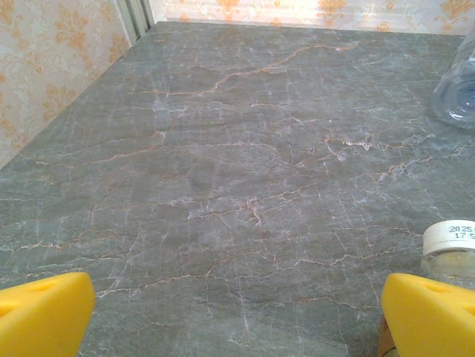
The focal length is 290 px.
From the wrist camera, does the white-capped bottle near [452, 248] show up left or right of the gripper?

Right.

Is the white-capped bottle near [452, 248] still farther away than 0.02 m along the line the tool tip is pointing? Write 1 for yes and 0 for no.

1

